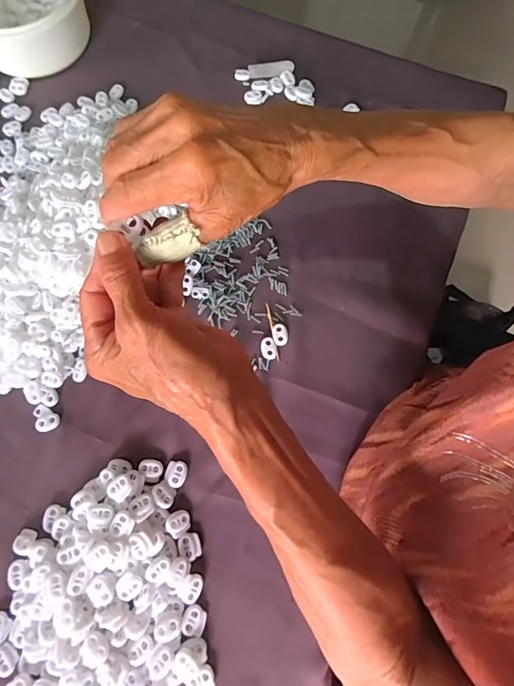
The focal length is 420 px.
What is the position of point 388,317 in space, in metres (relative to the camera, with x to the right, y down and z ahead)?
(0.136, -0.029, 0.445)

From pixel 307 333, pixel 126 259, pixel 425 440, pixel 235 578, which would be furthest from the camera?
pixel 307 333

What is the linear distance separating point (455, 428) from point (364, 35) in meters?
2.378

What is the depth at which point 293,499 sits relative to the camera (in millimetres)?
245

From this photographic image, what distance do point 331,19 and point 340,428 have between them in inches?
92.53

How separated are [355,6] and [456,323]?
215.9 centimetres

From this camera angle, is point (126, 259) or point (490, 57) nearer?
point (126, 259)

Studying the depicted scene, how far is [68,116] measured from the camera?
1.517 feet

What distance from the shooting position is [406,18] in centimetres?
184.6

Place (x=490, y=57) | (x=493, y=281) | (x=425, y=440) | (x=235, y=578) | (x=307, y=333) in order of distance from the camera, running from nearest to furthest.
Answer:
1. (x=425, y=440)
2. (x=235, y=578)
3. (x=307, y=333)
4. (x=493, y=281)
5. (x=490, y=57)

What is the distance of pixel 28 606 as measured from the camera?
355mm

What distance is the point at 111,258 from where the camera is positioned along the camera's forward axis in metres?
0.209

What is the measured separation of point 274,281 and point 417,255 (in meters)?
0.158

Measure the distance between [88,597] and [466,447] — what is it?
0.317 metres

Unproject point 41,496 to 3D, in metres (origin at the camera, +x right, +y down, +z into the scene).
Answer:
(-0.198, 0.138, 0.384)

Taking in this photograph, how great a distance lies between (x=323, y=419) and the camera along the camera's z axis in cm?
42.1

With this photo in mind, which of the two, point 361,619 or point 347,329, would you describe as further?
point 347,329

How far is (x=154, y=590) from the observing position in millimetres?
368

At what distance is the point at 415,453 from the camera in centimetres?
32.5

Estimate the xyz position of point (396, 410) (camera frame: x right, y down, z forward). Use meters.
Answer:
(0.127, 0.059, 0.401)

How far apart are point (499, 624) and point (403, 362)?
24.0cm

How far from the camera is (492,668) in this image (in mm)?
213
